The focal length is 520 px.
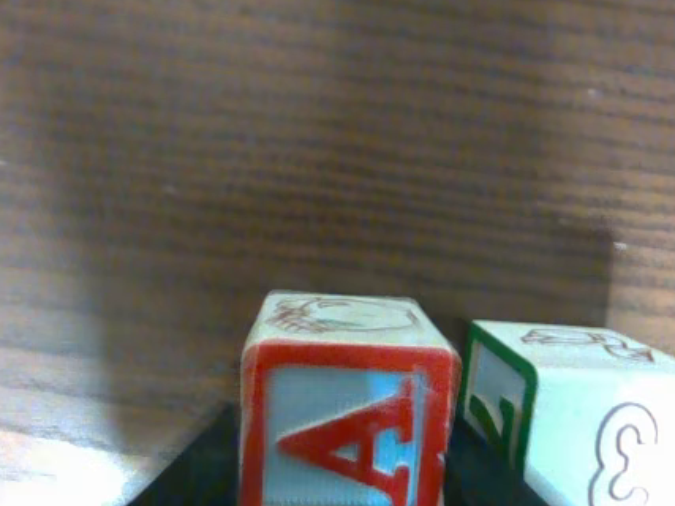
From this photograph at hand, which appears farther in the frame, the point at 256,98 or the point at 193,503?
the point at 256,98

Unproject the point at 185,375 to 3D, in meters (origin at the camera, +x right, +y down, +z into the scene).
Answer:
(-0.030, 0.024, 0.102)

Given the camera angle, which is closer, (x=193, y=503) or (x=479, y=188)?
(x=193, y=503)

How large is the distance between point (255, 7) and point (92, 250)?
5.4cm

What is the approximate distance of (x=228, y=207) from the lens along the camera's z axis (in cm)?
9.8

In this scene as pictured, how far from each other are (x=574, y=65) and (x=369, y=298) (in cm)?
6.1

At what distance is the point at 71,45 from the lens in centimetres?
9.1

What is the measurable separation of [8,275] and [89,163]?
26mm

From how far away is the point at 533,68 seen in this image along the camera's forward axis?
100 millimetres

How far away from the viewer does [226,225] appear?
98 millimetres

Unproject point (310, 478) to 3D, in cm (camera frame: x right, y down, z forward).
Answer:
(-0.4, 3.2, 7.4)

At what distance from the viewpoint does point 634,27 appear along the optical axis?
10.1 centimetres

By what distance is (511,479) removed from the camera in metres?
0.065

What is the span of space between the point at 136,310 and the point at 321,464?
48mm

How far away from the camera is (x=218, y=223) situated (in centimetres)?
9.8

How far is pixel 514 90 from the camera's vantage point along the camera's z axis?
10.0cm

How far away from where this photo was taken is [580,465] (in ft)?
0.261

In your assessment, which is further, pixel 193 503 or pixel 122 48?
pixel 122 48

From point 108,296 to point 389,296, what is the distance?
0.179 ft

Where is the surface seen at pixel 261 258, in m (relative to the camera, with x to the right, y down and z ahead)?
(-0.015, 0.001, 0.100)

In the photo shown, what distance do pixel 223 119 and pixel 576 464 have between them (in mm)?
84
